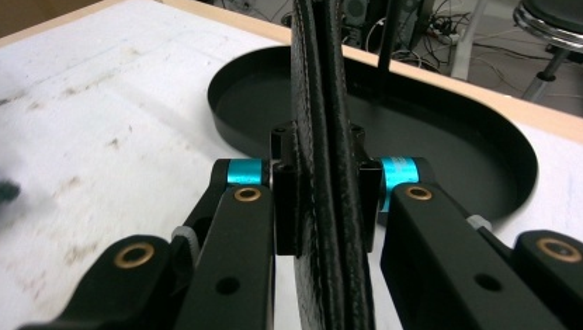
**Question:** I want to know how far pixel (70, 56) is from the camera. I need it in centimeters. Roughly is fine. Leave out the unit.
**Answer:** 41

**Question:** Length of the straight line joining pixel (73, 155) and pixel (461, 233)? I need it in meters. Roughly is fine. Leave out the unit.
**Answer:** 0.33

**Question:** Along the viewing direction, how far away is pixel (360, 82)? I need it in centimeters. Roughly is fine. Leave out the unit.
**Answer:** 33

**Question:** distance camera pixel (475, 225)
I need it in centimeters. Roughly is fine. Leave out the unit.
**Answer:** 7

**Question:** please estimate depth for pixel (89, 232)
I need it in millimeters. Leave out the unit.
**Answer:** 230

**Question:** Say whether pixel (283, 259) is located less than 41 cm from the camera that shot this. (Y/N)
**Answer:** Y.

